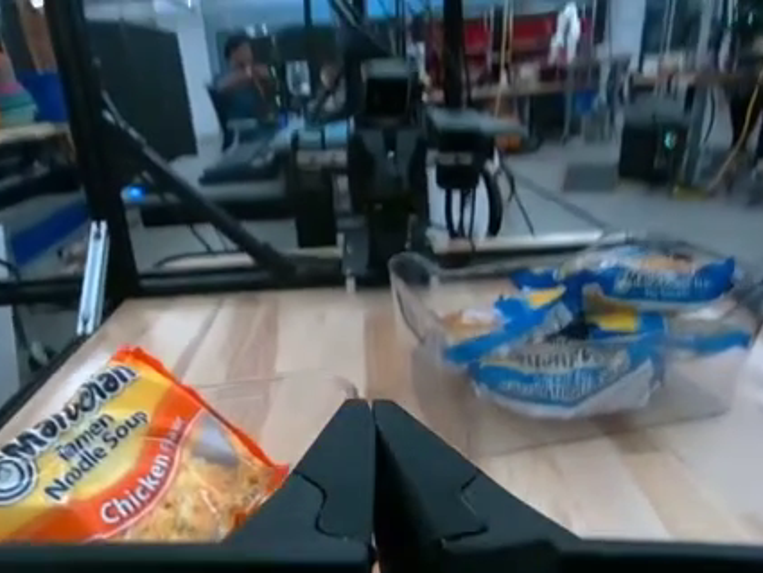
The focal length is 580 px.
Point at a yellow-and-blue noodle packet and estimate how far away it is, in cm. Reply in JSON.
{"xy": [528, 315], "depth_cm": 43.3}
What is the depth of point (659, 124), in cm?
422.5
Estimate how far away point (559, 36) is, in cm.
467.7
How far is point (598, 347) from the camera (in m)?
0.407
